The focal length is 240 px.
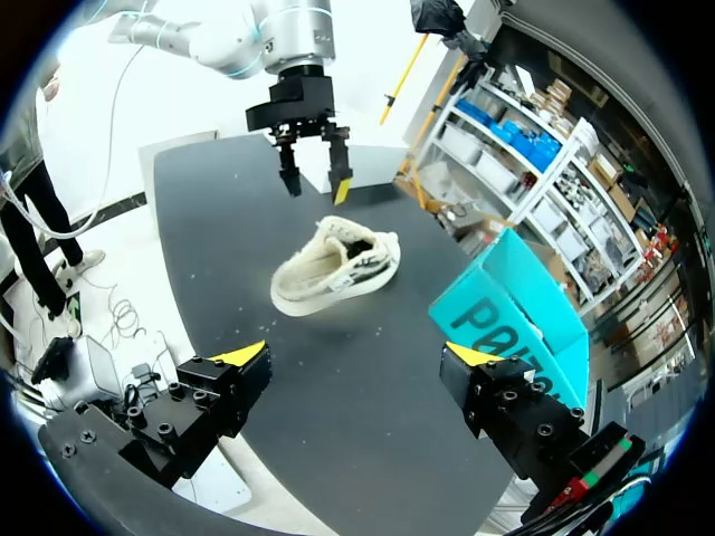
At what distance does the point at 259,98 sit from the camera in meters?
1.19

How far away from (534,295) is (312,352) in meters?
0.57

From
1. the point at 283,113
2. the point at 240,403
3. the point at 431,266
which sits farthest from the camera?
the point at 431,266

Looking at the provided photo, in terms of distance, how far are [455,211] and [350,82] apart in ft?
4.53

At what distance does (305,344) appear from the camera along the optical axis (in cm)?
32.5

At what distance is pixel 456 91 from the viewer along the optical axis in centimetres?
157.0

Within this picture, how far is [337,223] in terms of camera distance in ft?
1.22

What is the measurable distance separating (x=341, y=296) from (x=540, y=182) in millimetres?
2115

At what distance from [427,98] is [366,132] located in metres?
1.91

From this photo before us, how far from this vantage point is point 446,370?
11.0 cm

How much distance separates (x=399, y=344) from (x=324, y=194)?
0.39 m

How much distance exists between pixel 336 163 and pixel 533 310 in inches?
24.29

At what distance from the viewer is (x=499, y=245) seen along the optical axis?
0.54m

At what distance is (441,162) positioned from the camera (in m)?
2.36

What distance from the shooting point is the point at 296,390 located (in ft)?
0.91

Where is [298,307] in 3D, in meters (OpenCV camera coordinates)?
(-0.089, 0.063, 0.339)

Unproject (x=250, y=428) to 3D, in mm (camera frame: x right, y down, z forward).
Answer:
(-136, 206, 222)

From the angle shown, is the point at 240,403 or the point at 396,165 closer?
the point at 240,403

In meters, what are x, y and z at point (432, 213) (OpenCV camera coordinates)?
(0.739, -0.512, 2.249)

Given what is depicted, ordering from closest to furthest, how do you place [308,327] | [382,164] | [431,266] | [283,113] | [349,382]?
[283,113]
[349,382]
[308,327]
[431,266]
[382,164]

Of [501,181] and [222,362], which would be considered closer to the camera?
[222,362]

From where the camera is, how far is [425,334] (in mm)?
412

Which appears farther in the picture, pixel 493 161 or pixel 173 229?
pixel 493 161
